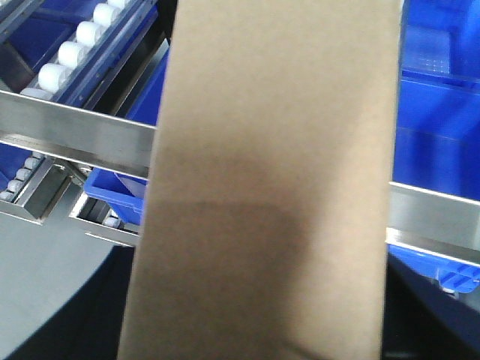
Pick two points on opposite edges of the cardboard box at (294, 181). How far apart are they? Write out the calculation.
Physical size: about 5.0 cm
Endpoints: (150, 172), (388, 188)
Apparent size = sqrt((388 - 150)^2 + (188 - 172)^2) = 239 px
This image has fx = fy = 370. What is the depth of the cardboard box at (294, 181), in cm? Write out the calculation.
Distance from the camera = focal length * physical size / apparent size = 370 * 5.0 / 239 = 7.7 cm
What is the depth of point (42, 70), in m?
0.376
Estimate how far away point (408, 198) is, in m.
0.284
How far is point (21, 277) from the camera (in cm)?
126.3
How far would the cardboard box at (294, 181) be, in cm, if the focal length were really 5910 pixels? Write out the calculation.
Distance from the camera = focal length * physical size / apparent size = 5910 * 5.0 / 239 = 123.6 cm
